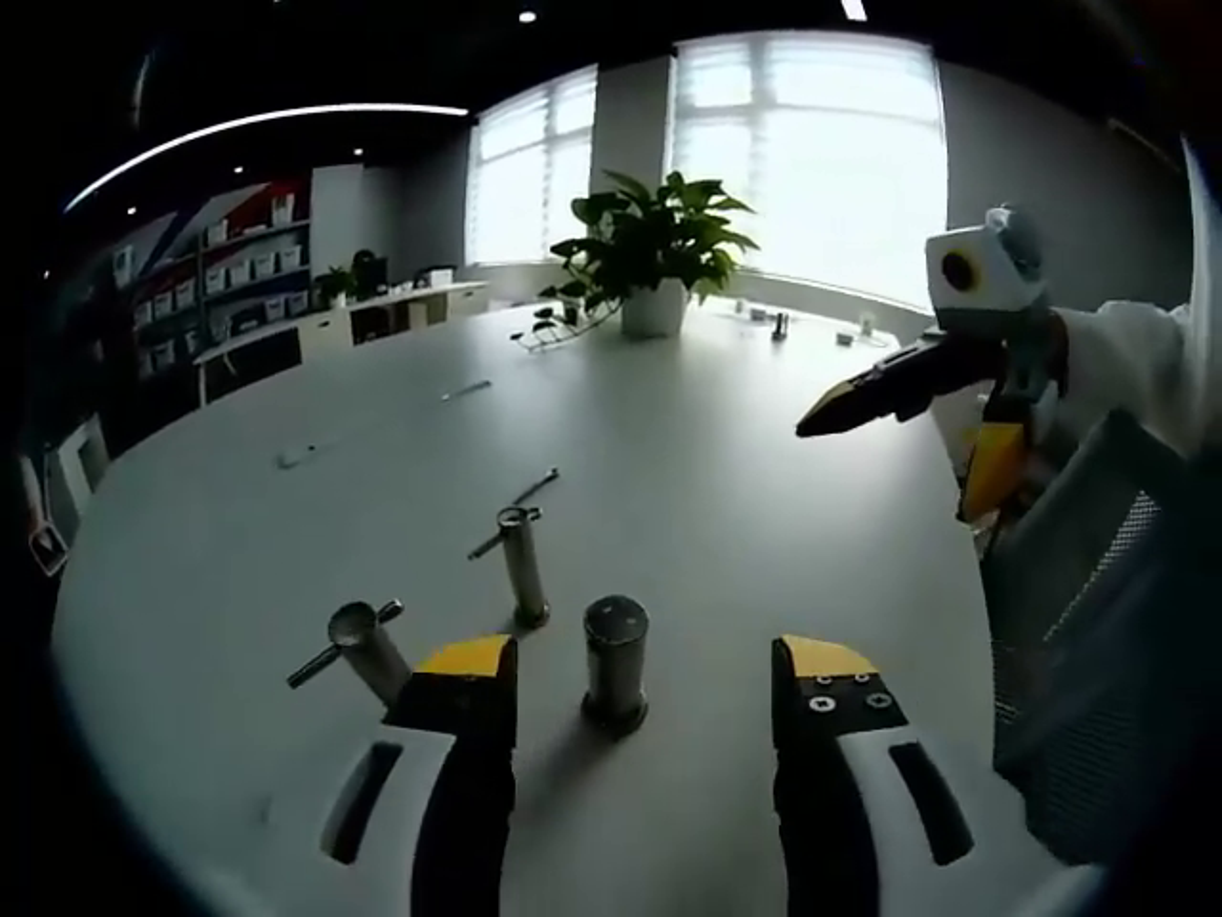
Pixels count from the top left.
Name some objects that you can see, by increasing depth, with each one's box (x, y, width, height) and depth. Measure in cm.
- metal cylinder: [328, 602, 83, 105], 9.7 cm
- metal cylinder: [582, 596, 67, 138], 11.4 cm
- metal cylinder: [496, 506, 54, 123], 18.2 cm
- green potted plant: [540, 172, 218, 166], 68.9 cm
- green potted plant: [315, 266, 40, 43], 224.9 cm

